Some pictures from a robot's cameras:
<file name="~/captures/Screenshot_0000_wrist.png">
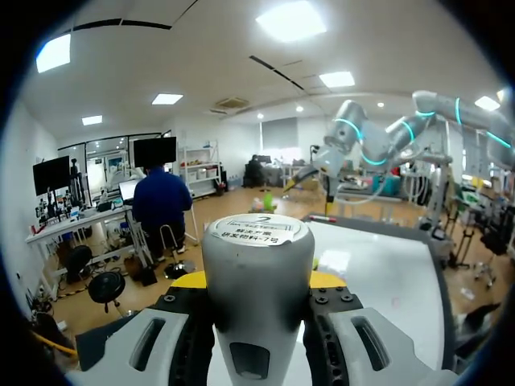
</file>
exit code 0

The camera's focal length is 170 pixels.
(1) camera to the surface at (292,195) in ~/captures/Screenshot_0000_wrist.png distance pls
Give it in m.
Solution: That's 4.72 meters.
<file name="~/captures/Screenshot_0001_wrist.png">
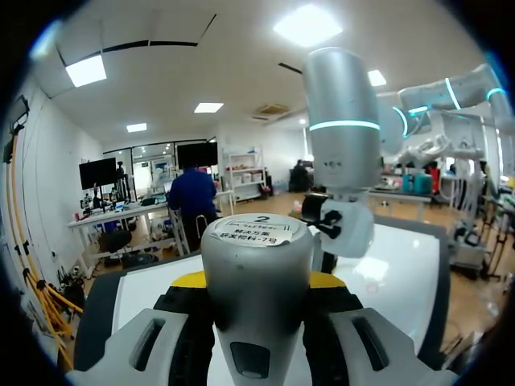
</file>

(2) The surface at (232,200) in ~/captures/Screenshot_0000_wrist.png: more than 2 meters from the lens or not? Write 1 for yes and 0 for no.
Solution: 1
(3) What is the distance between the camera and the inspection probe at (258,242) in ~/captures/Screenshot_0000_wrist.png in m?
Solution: Somewhere near 0.07 meters.
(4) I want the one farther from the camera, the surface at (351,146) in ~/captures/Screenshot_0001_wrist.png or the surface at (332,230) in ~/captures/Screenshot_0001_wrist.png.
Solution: The surface at (332,230) in ~/captures/Screenshot_0001_wrist.png lies farther out.
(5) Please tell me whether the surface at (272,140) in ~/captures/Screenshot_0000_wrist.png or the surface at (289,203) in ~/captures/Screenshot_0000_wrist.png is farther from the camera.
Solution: The surface at (272,140) in ~/captures/Screenshot_0000_wrist.png.
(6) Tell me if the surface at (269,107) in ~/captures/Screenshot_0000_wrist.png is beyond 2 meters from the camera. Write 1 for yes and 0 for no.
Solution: 1
